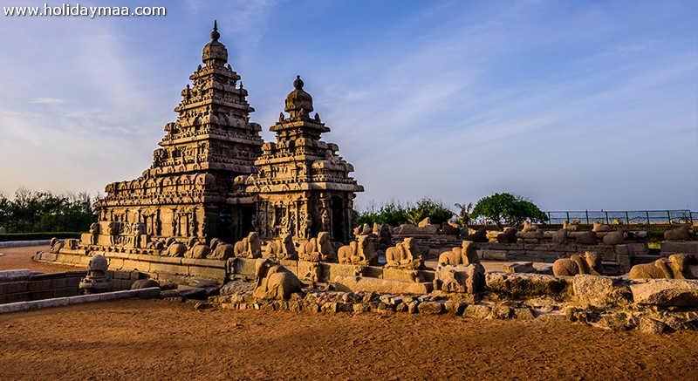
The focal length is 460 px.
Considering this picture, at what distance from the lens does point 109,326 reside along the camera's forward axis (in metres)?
7.00

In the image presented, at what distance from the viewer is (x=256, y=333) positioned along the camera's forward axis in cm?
614

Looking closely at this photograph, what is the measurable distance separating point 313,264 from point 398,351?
5.42 metres

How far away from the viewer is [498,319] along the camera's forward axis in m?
6.12

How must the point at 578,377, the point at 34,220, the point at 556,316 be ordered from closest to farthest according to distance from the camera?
the point at 578,377, the point at 556,316, the point at 34,220

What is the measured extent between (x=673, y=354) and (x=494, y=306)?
2.29m

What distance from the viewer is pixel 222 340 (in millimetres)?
5844

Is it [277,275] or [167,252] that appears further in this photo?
[167,252]

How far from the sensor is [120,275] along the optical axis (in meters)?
14.0

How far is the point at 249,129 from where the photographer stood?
2123cm

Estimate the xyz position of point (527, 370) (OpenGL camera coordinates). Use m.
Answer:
(1.63, -1.65, -4.17)

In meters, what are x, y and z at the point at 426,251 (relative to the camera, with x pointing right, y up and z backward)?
(2.59, -2.05, -15.33)

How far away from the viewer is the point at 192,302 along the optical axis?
9.15 metres

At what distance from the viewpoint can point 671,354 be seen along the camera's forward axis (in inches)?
172

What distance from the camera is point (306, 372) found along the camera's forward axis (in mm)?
4441

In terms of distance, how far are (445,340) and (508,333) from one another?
78 centimetres

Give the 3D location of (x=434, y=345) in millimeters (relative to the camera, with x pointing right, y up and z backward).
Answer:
(945, -1725, -5082)

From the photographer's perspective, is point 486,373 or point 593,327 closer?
point 486,373

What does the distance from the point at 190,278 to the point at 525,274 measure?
8844 millimetres

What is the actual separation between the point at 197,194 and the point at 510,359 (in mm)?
14792

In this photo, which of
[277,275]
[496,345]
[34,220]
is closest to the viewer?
[496,345]

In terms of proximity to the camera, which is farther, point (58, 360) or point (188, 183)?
point (188, 183)

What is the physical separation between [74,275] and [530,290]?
11.1 metres
